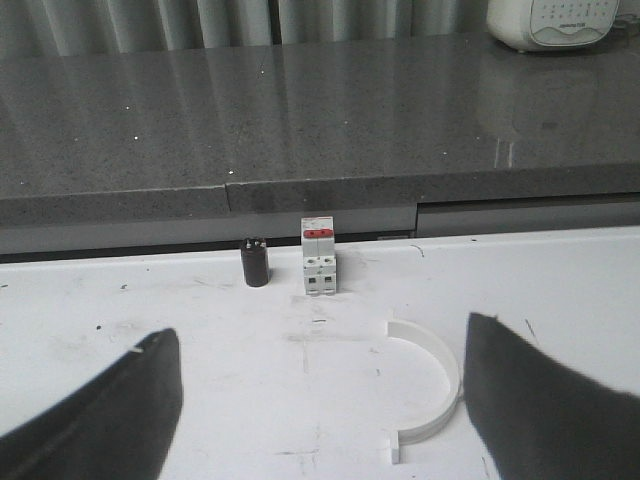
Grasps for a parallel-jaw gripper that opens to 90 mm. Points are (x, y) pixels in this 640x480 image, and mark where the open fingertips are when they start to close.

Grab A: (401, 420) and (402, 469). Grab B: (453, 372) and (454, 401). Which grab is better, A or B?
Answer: A

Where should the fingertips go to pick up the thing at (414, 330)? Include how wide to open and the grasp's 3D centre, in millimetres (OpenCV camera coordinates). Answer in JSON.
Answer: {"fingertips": [[436, 385], [472, 388]], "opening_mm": 30, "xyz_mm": [119, 138, 431]}

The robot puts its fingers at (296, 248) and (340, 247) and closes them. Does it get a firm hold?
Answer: Yes

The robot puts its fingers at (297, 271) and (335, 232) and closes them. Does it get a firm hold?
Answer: Yes

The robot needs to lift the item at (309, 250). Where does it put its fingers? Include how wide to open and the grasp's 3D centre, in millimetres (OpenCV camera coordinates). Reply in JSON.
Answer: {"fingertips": [[293, 253], [344, 250]], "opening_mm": 56, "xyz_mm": [2, 25, 540]}

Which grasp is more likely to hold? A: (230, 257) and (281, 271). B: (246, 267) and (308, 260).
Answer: A

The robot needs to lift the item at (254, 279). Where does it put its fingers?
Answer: [[228, 273], [282, 257]]

